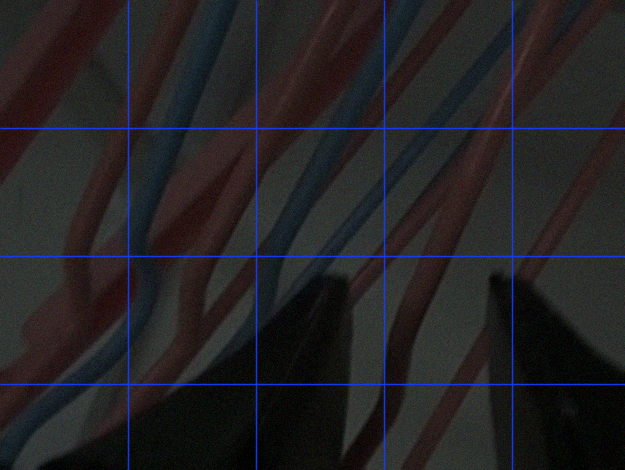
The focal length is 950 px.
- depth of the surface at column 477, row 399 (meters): 0.423
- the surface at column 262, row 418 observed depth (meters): 0.092
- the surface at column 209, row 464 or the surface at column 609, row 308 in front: surface at column 209, row 464
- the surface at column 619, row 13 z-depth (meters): 0.479
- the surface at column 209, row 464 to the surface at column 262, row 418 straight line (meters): 0.012
